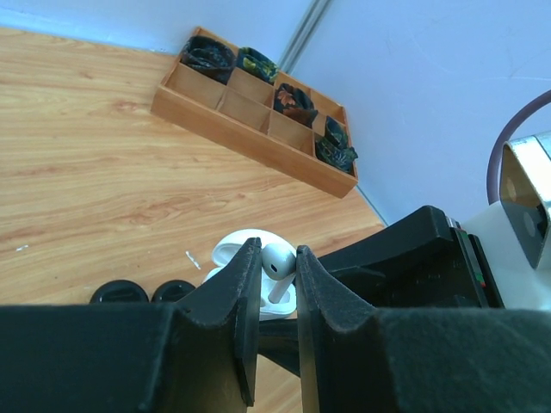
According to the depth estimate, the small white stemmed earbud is 6 inches from the camera.
